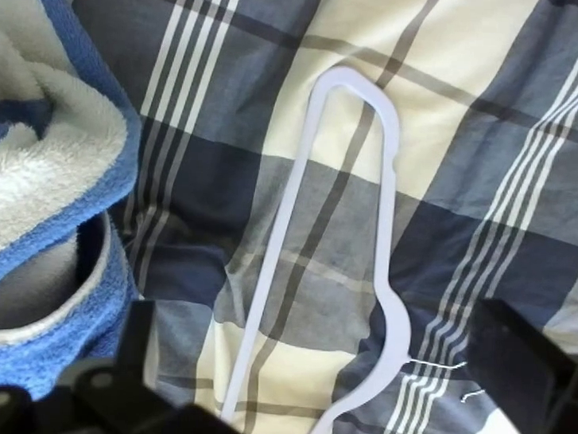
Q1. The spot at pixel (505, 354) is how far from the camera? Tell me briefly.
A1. In camera coordinates, the spot at pixel (505, 354) has a depth of 0.148 m.

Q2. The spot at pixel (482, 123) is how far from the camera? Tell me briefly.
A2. In camera coordinates, the spot at pixel (482, 123) has a depth of 0.443 m.

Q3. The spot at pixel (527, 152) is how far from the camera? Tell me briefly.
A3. In camera coordinates, the spot at pixel (527, 152) has a depth of 0.461 m.

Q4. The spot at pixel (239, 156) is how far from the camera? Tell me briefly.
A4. In camera coordinates, the spot at pixel (239, 156) has a depth of 0.412 m.

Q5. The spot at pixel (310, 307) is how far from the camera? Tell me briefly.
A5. In camera coordinates, the spot at pixel (310, 307) has a depth of 0.472 m.

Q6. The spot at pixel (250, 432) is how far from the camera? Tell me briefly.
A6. In camera coordinates, the spot at pixel (250, 432) has a depth of 0.513 m.

